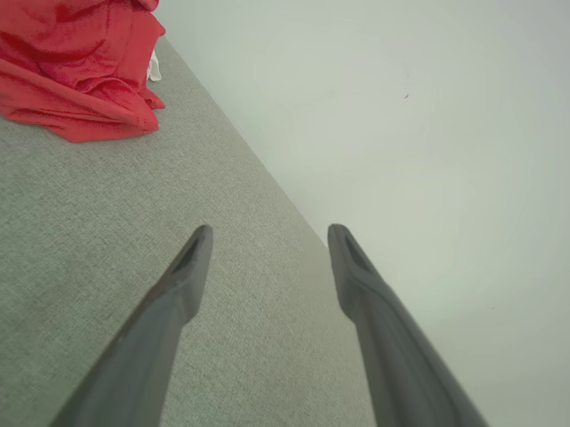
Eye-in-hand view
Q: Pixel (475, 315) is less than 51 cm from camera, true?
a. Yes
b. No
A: b. No
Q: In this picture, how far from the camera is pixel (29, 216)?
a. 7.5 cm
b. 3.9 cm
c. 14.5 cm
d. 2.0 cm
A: c. 14.5 cm
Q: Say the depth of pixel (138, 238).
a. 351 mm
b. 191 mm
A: b. 191 mm
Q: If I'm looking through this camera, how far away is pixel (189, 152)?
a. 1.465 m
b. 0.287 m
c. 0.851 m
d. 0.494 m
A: b. 0.287 m
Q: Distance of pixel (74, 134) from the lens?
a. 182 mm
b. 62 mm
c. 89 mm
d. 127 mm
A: a. 182 mm
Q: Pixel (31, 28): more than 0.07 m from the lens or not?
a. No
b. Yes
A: b. Yes
